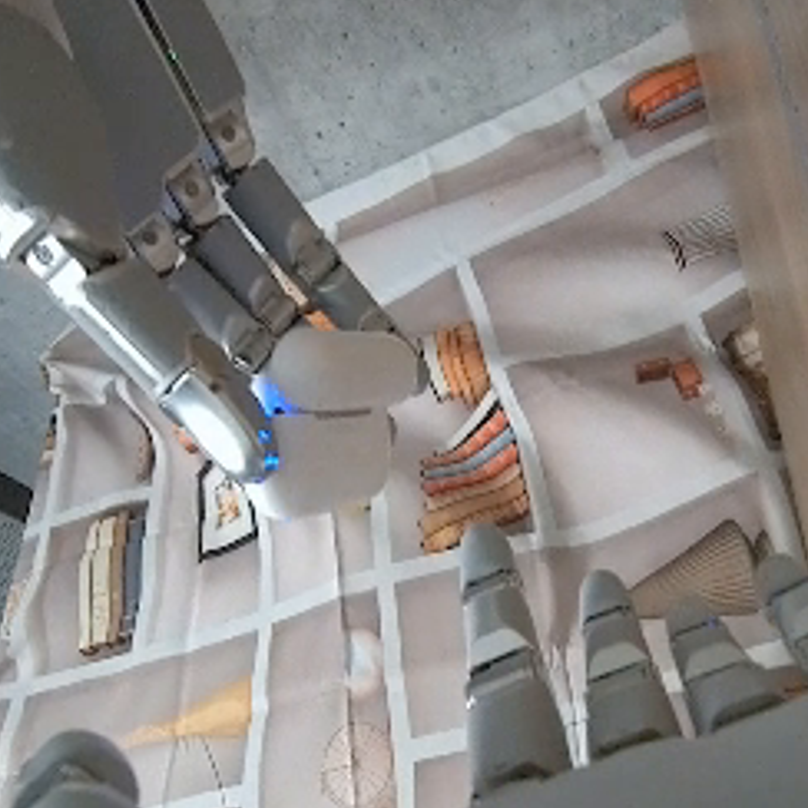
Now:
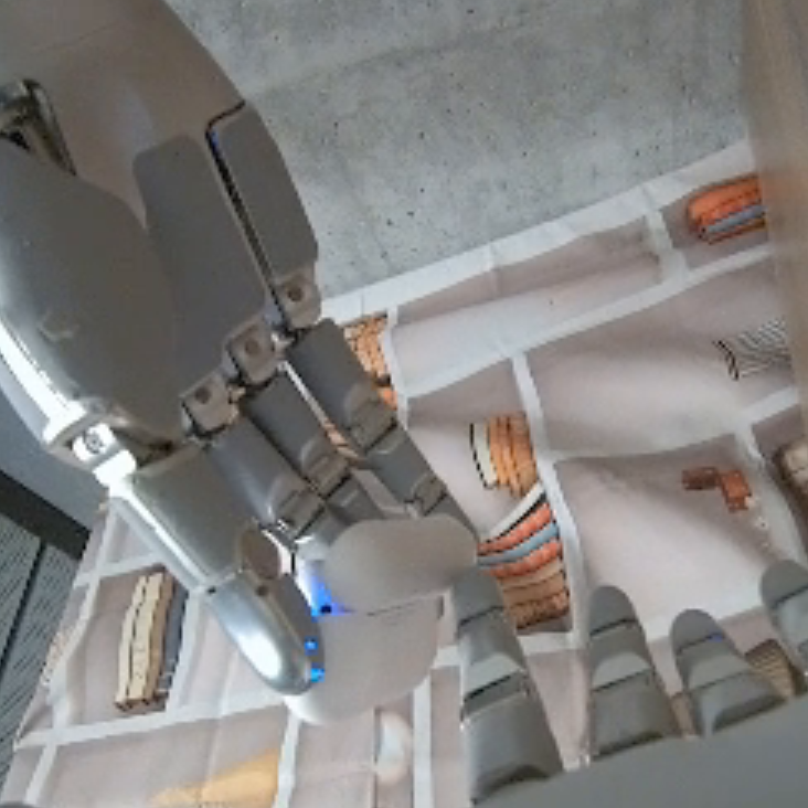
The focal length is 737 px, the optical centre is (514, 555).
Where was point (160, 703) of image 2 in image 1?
[125, 645]
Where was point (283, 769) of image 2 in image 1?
[256, 695]
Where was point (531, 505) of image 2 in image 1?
[485, 413]
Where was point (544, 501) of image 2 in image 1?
[498, 407]
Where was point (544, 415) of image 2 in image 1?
[493, 322]
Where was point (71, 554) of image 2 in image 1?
[18, 516]
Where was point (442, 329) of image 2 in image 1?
[383, 242]
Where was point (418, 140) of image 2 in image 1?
[342, 40]
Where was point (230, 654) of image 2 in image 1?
[192, 589]
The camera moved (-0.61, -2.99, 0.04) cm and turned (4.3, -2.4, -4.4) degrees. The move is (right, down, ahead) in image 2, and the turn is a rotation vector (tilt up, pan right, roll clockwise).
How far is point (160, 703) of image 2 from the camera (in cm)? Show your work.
Match in image 1: (125, 645)
Lens distortion: small, but non-square pixels can throw off triangulation
Estimated depth ≈ 78.7 cm
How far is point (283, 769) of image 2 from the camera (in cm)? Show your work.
Match in image 1: (256, 695)
Lens distortion: small, but non-square pixels can throw off triangulation
Estimated depth ≈ 68.7 cm
